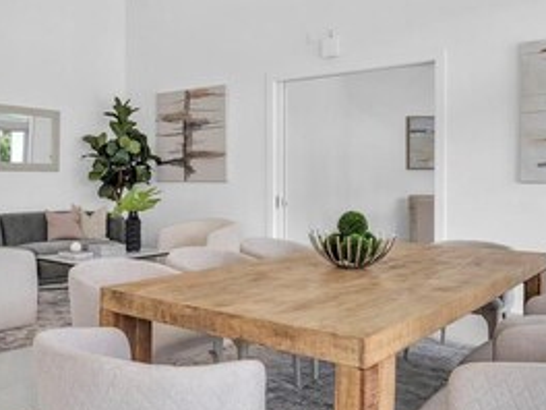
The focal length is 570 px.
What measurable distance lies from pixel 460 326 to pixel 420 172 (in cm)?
339

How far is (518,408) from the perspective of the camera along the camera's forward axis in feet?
4.92

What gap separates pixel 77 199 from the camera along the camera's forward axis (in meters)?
6.87

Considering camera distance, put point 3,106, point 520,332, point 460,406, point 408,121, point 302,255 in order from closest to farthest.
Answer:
1. point 460,406
2. point 520,332
3. point 302,255
4. point 3,106
5. point 408,121

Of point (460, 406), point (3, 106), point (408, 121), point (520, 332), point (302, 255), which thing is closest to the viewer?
point (460, 406)

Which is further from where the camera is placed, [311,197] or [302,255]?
[311,197]

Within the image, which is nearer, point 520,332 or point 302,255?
point 520,332

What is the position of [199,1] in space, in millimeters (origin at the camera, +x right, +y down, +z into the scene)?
(-893, -2400, 6528)

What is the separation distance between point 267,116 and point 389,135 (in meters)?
1.79

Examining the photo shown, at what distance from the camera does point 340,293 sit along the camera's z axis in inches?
76.7

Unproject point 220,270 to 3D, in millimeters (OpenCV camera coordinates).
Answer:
(-231, 262, 2327)

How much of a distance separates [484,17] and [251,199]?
279cm

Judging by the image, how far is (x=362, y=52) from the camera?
5502 mm

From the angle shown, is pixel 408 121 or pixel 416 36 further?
pixel 408 121

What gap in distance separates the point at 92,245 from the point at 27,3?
2.93 meters

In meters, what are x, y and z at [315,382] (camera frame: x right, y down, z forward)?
(0.19, 0.93, 3.14)

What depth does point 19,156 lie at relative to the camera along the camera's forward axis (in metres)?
6.12

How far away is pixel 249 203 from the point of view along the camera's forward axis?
6306 millimetres

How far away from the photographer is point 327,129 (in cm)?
688

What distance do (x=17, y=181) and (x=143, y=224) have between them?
5.56ft

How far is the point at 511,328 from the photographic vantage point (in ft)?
6.43

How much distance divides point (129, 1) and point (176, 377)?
692 cm

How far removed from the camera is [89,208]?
6947 millimetres
